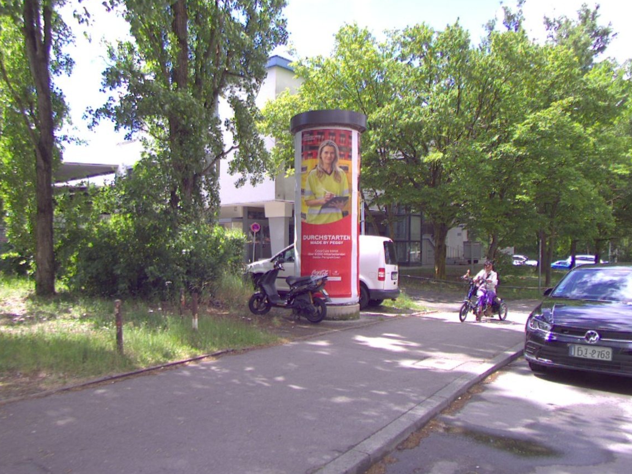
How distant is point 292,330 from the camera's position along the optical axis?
9.17m

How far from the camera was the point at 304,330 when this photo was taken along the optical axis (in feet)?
30.2

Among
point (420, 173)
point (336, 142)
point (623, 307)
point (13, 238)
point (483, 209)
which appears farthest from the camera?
point (420, 173)

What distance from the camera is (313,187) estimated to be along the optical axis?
1138cm

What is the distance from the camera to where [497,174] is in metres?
19.8

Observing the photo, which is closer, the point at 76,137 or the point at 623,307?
the point at 623,307

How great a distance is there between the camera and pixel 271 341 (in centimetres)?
805

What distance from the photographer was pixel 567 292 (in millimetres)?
7993

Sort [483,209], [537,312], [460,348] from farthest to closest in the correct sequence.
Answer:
[483,209], [460,348], [537,312]

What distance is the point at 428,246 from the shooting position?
1528 inches

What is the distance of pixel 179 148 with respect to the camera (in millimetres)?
11855

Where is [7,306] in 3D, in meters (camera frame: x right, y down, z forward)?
(-6.05, 1.31, 10.01)

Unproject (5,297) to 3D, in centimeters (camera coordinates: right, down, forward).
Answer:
(-686, 127, 1125)

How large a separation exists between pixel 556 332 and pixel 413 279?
1636 centimetres

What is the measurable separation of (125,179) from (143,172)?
0.47m

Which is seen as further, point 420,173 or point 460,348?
point 420,173

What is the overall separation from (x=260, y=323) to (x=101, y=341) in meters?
3.77

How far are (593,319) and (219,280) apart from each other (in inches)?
325

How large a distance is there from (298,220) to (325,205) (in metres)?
0.70

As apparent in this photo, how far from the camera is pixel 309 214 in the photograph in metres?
11.4

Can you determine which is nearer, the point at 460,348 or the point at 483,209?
the point at 460,348

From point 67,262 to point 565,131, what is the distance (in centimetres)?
1655

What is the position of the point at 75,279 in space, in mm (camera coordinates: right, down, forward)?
(-5246, 873, 11303)
